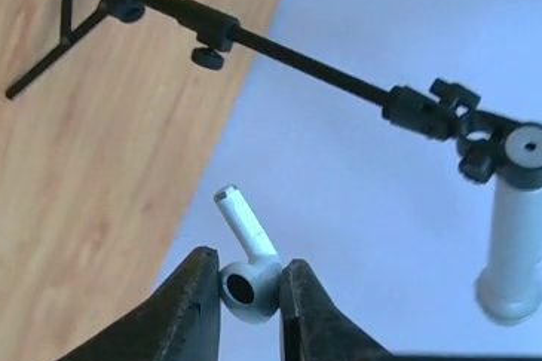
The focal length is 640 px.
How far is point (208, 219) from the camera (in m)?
0.784
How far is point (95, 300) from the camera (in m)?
0.708
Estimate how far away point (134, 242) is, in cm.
72.2
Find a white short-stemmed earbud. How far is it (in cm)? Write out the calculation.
Position in the image: (247, 280)
Opposite edges: (247, 204), (254, 323)
Apparent size = sqrt((254 - 247)^2 + (323 - 204)^2) = 119 px
Real size ≈ 2.7 cm
Distance from the camera = focal length * real size / apparent size = 640 * 2.7 / 119 = 14.5 cm
